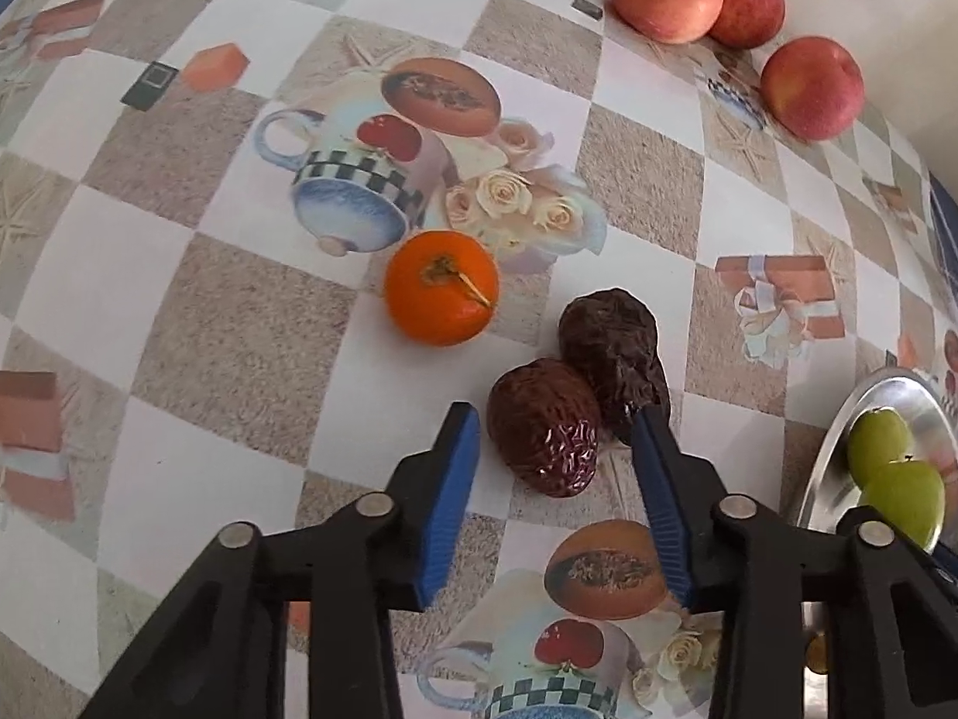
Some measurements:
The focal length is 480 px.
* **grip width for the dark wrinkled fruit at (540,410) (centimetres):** 3
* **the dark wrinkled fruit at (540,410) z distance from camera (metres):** 0.13
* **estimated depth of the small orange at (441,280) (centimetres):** 13
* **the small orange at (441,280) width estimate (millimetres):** 35
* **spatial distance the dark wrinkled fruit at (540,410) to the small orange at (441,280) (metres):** 0.05
